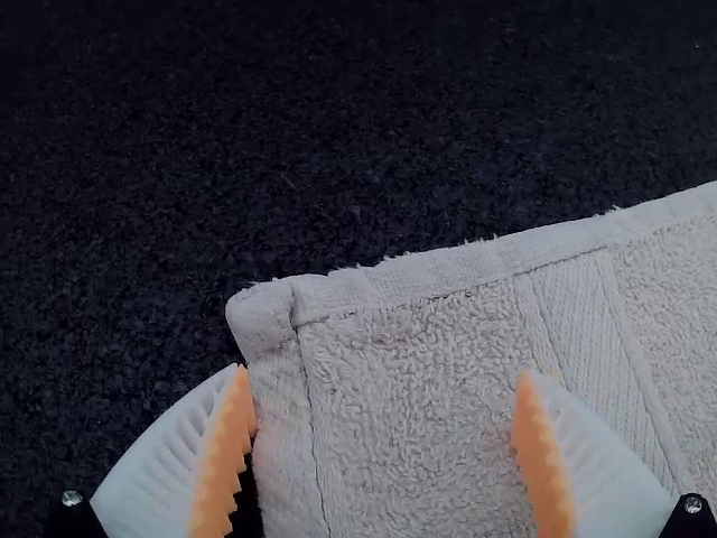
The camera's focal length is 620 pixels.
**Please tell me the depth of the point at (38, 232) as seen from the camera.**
5in

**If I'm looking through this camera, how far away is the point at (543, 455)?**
4in

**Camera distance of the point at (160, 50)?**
6in

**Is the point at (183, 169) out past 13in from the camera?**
nope

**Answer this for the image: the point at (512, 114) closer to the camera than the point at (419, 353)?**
nope

